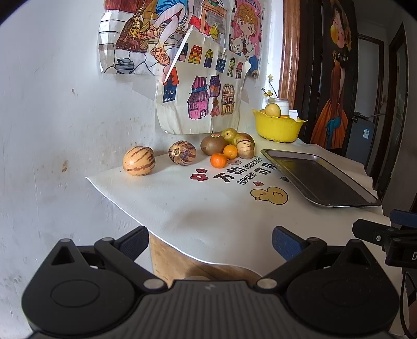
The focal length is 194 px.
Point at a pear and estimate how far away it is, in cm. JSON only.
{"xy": [229, 134], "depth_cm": 51.5}
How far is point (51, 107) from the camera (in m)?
0.201
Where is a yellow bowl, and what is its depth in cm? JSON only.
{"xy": [277, 128], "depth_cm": 63.1}
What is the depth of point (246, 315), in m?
0.045
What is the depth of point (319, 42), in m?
0.752
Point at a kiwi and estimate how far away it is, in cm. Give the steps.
Pixel: (212, 144)
Edge pixels: (204, 153), (222, 136)
Apparent span = sqrt((222 - 204)^2 + (153 - 136)^2) = 25 px
Actual span: about 5.8 cm
Distance = focal length * actual span / apparent span = 194 * 5.8 / 25 = 45.0 cm
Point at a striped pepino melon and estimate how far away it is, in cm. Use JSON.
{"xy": [139, 161], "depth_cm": 29.0}
